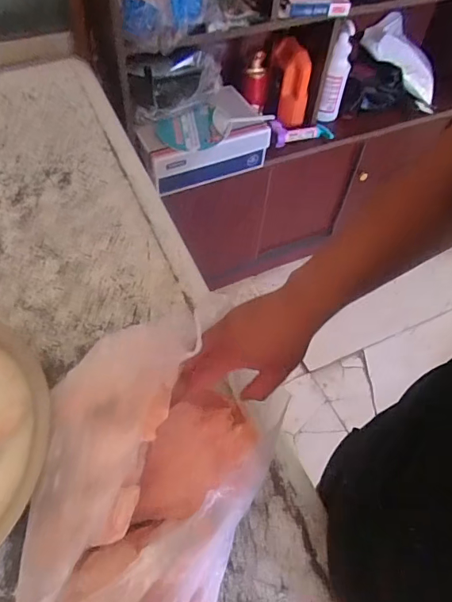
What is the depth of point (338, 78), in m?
1.24
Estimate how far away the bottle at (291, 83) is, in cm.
121.8
